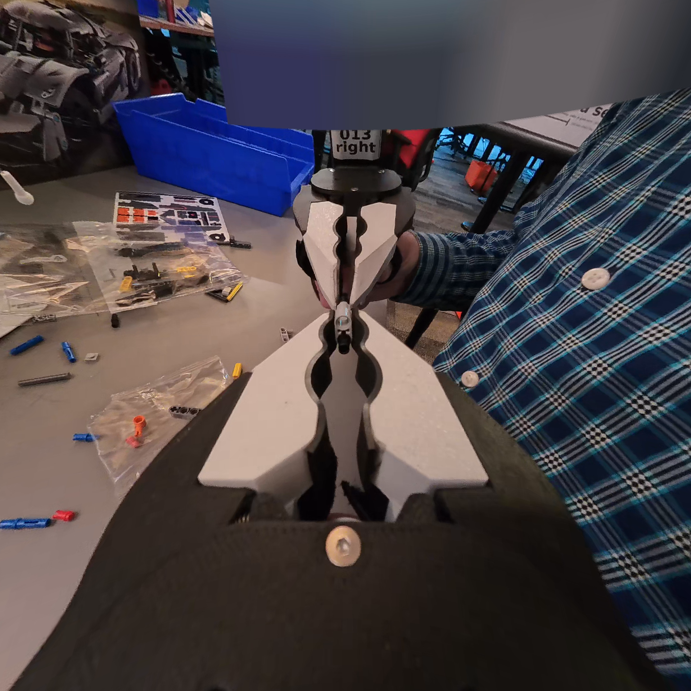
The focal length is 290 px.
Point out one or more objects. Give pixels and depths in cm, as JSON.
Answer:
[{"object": "blue bin", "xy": [209, 149], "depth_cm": 47.1}, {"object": "sticker sheet", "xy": [168, 213], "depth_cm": 46.3}, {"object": "small light grey connector", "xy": [342, 318], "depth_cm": 13.2}]

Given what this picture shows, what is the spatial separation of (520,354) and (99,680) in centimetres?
18.4

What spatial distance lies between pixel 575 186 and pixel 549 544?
220 mm

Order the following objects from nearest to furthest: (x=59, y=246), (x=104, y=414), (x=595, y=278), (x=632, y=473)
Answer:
(x=632, y=473) → (x=595, y=278) → (x=104, y=414) → (x=59, y=246)

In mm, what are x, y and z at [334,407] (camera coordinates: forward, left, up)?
(293, 11, -62)

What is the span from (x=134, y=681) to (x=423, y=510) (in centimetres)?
4.8

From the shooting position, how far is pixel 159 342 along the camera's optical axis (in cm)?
29.6

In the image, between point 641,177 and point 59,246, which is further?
point 59,246

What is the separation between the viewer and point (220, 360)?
29.6cm

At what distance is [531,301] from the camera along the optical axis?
0.562ft

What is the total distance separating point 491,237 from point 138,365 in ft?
1.354

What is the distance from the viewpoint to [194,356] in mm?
295

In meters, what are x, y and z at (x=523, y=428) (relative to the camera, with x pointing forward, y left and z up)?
(0.147, -0.090, -0.042)

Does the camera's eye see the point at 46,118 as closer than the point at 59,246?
No

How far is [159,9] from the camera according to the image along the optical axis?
2.400 meters

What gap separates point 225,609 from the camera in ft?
0.139

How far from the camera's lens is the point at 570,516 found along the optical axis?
0.057 meters

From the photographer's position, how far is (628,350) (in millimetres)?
116
